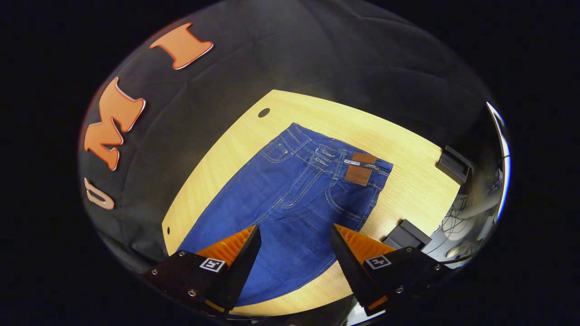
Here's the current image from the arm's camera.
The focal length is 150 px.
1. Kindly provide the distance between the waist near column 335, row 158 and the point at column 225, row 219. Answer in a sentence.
The distance is about 0.303 meters.
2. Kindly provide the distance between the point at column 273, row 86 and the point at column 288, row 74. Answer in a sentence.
The distance is about 0.096 meters.
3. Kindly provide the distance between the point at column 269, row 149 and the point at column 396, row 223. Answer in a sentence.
The distance is about 0.332 meters.
